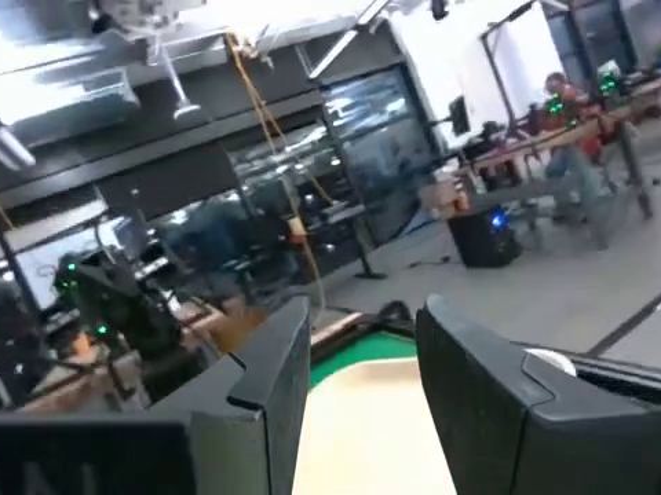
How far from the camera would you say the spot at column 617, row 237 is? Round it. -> 3.0 meters
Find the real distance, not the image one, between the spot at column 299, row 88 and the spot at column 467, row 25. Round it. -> 1.9 meters
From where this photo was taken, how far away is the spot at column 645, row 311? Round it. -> 2.1 meters
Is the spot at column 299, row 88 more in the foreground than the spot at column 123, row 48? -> No
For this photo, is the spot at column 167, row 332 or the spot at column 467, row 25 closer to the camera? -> The spot at column 167, row 332
